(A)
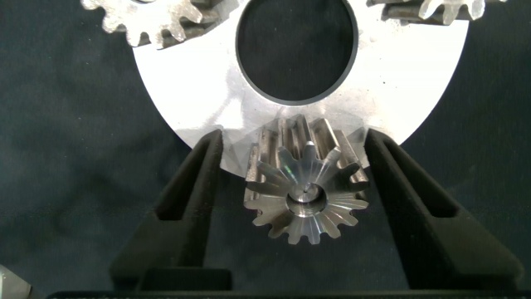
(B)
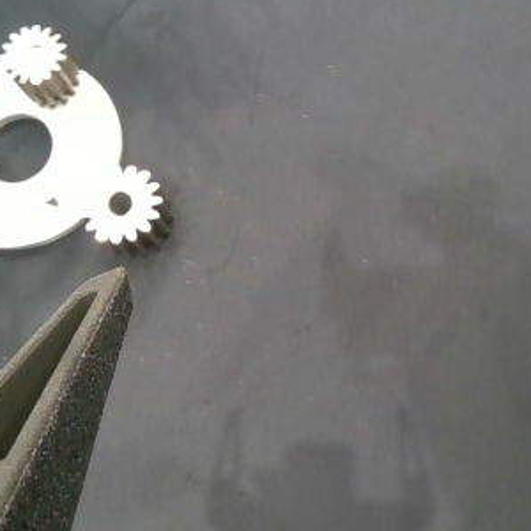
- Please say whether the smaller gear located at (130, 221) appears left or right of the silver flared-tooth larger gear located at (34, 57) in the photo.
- right
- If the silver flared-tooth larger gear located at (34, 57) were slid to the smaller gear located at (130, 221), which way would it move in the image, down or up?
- down
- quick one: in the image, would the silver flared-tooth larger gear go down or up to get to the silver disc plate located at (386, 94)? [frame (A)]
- up
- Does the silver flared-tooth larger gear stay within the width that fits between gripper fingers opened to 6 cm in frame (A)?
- yes
